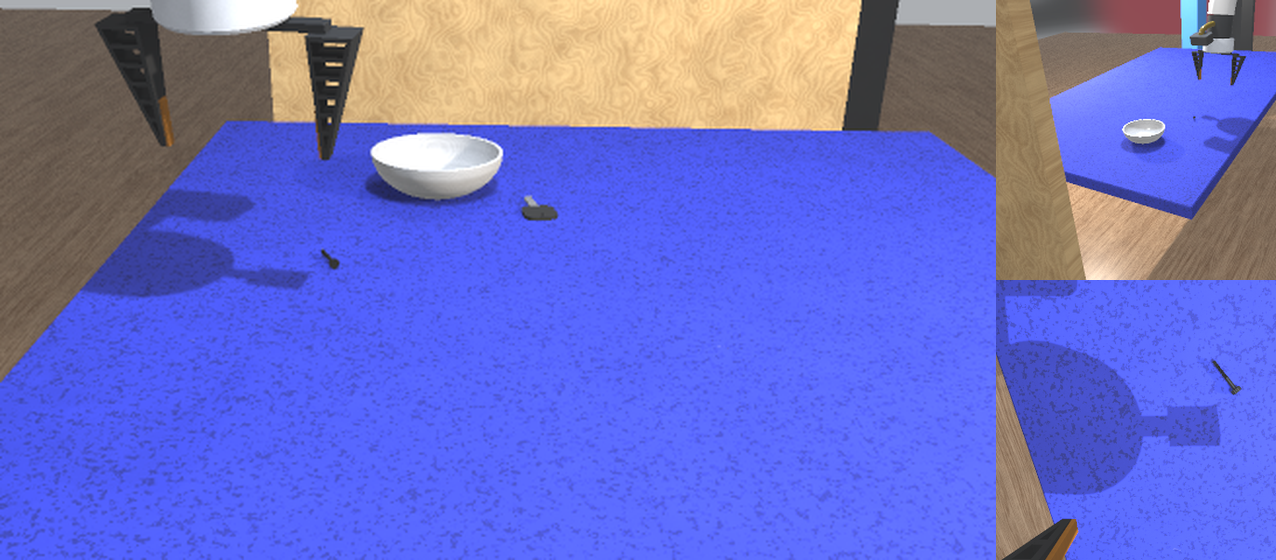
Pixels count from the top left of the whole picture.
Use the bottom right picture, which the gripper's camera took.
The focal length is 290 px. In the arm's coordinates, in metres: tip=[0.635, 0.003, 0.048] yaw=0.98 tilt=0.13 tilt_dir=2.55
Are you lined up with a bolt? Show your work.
Bolt: at (1228, 380)
Where the gripper would land: (1188, 463)
Gap right in the picture ≈ 0.027 m
Gap up in the picture ≈ 0.062 m
Picture right, in the arm's axes = (cos(yaw), sin(yaw)) = (cos(0.98), sin(0.98)) = (0.557, 0.830)
Picture up, in the arm's axes = (-sin(yaw), cos(yaw)) = (-0.830, 0.557)
Move = gap right × picture right + gap up × picture up = 0.027 × (0.557, 0.830) + 0.062 × (-0.830, 0.557) = (-0.036, 0.057) m
New position = tip + move = (0.635, 0.003) + (-0.036, 0.057) = (0.599, 0.060) m
Distance to move = √((-0.036)² + 0.057²) = 0.067 m
Lined up (within 0.02 m)? 0.067 ≥ 0.02, so no
